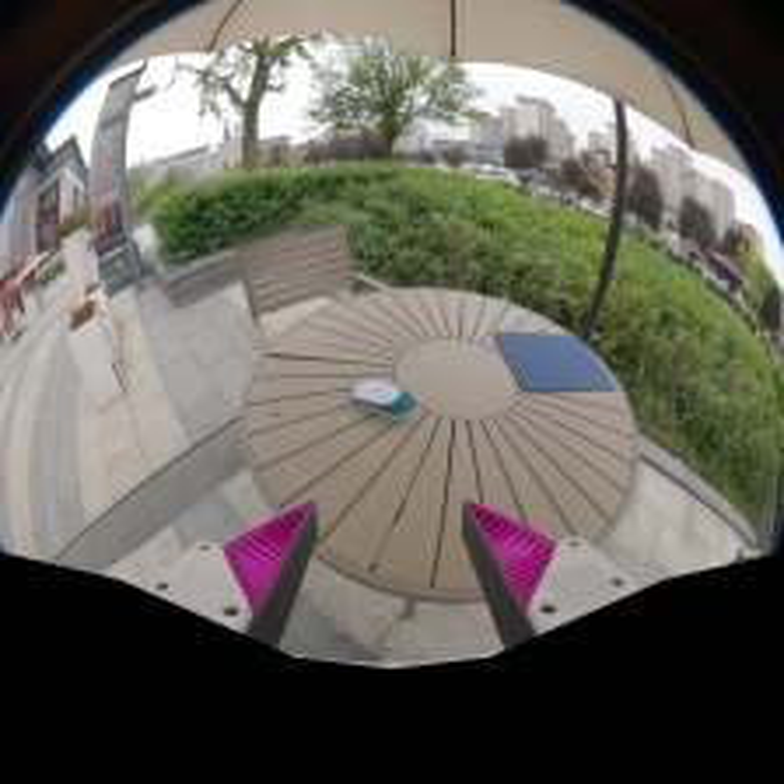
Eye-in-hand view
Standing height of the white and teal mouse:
3.0 centimeters.
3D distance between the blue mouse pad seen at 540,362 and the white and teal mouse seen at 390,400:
35.4 centimeters.
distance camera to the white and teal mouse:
47.0 centimeters.
